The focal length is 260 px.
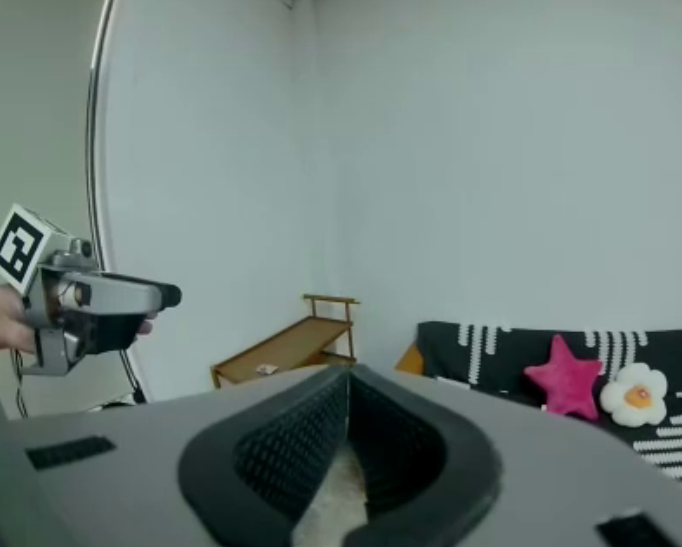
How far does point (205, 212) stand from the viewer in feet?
3.387

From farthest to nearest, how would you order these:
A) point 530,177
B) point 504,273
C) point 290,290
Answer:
point 290,290
point 504,273
point 530,177

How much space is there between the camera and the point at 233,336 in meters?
1.169

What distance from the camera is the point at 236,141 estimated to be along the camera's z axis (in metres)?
1.131

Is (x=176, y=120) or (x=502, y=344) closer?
(x=176, y=120)

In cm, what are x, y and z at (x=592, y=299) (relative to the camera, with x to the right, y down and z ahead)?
(113.0, 15.5, 91.4)

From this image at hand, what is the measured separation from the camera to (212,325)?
1077 millimetres

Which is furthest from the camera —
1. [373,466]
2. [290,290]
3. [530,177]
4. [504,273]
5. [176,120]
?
[290,290]

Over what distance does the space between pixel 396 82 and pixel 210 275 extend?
133.8 cm

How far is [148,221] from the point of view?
0.839 meters

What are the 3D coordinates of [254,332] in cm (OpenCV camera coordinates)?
(-42.7, 29.6, 127.2)

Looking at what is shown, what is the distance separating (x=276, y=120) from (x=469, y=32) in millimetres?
1151

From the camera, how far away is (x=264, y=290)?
1.327 m

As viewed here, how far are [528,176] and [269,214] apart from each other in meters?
1.280

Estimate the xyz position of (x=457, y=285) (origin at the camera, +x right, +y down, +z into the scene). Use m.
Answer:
(0.577, 0.070, 1.245)

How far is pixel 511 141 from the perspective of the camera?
0.964 metres

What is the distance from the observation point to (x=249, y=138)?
46.63 inches

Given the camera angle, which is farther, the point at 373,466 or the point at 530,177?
the point at 530,177

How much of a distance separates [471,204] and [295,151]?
104.3cm

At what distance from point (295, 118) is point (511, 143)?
1231 mm

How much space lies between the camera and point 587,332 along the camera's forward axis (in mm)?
937

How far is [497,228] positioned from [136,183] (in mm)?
1509

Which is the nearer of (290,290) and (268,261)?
(268,261)
